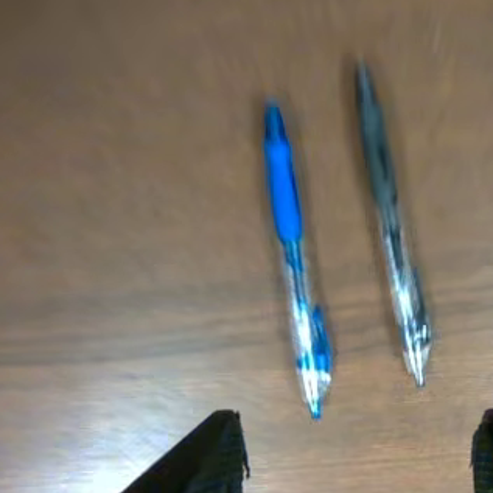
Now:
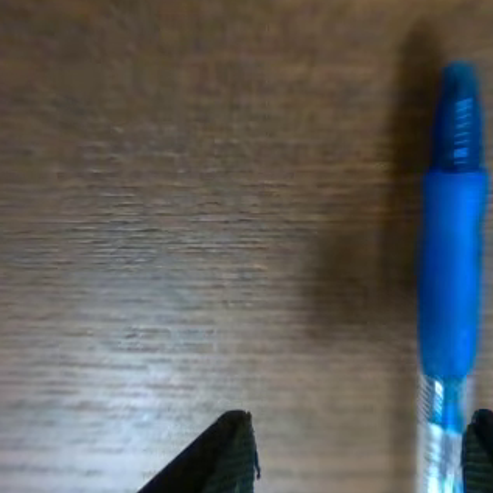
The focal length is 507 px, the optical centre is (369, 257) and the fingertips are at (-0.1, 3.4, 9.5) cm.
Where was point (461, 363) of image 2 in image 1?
[295, 231]
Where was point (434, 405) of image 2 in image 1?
[287, 255]
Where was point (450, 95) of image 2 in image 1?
[269, 113]
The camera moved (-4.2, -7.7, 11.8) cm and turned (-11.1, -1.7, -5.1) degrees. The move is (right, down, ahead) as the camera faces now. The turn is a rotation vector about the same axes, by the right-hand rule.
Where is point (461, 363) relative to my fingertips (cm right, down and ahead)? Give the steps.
Match in image 1: (295, 231)
Lens distortion: small
With the camera's turn undone = (295, 231) rotated by (11.1, 1.7, 5.1) degrees = (315, 125)
Parallax in y = 125 - 363 = -238 px
Pixels from centre = 125 - 257 = -132 px
Depth = (focal length * move down - pixels from centre * move ahead) / parallax = (507 * (-7.7) - (-132) * 11.8) / (-238) = (-3903.9 - (-1557.6)) / (-238) = -2346.3 / (-238) = 9.9 cm
Right of the camera = (x - centre x) * depth / focal length = (461 - 369) * 9.9 / 507 = 1.8 cm
Down from the camera = (y - centre y) * depth / focal length = (363 - 257) * 9.9 / 507 = 2.1 cm
Offset = (right, down, depth) - fingertips = (1.8, 2.1, 9.9) - (-0.1, 3.4, 9.5) = (1.9, -1.3, 0.4) cm
Is that point where the fingertips would close? maybe
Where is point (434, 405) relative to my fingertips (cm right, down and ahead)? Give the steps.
Match in image 1: (287, 255)
Lens distortion: small
With the camera's turn undone = (287, 255) rotated by (11.1, 1.7, 5.1) degrees = (306, 149)
Parallax in y = 149 - 405 = -256 px
Pixels from centre = 149 - 257 = -108 px
Depth = (focal length * move down - pixels from centre * move ahead) / parallax = (507 * (-7.7) - (-108) * 11.8) / (-256) = (-3903.9 - (-1274.4)) / (-256) = -2629.5 / (-256) = 10.3 cm
Right of the camera = (x - centre x) * depth / focal length = (434 - 369) * 10.3 / 507 = 1.3 cm
Down from the camera = (y - centre y) * depth / focal length = (405 - 257) * 10.3 / 507 = 3.0 cm
Offset = (right, down, depth) - fingertips = (1.3, 3.0, 10.3) - (-0.1, 3.4, 9.5) = (1.4, -0.4, 0.8) cm
Is that point where the fingertips would close? maybe
